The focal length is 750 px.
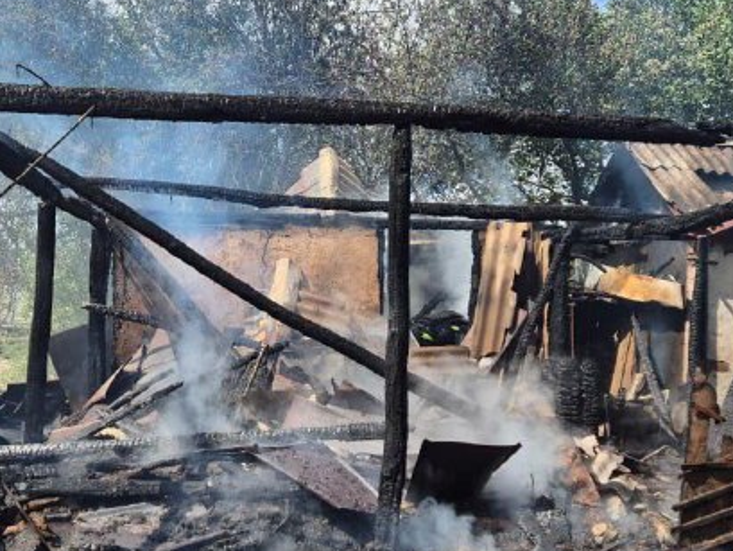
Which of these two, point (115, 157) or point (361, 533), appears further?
point (115, 157)

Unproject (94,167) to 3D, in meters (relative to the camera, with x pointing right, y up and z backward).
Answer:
(-8.67, 3.39, -23.25)

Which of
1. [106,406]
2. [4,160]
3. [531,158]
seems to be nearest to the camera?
[4,160]

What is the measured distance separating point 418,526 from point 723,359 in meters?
9.65

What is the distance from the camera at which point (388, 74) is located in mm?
24062

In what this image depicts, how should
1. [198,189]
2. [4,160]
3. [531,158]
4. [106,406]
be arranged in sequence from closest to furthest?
1. [4,160]
2. [198,189]
3. [106,406]
4. [531,158]

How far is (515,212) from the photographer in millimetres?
8348

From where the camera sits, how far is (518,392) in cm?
981

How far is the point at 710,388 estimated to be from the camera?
6283mm

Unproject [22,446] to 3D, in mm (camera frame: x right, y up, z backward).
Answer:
(-3402, -1677, -6959)

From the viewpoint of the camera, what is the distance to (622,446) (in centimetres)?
986

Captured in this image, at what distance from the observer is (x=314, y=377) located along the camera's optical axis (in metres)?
9.56

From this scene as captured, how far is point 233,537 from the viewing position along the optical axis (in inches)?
215

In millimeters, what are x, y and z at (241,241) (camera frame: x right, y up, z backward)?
(-2446, 637, -14303)

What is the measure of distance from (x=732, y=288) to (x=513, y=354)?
560 centimetres

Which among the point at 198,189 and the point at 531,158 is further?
the point at 531,158

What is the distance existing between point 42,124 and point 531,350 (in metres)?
19.4

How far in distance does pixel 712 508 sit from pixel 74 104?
5317 millimetres

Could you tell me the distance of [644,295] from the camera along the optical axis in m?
13.5

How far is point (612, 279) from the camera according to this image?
13.7m

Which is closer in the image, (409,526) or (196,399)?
(409,526)

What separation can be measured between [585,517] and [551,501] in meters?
0.32

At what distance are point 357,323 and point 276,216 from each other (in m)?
2.10
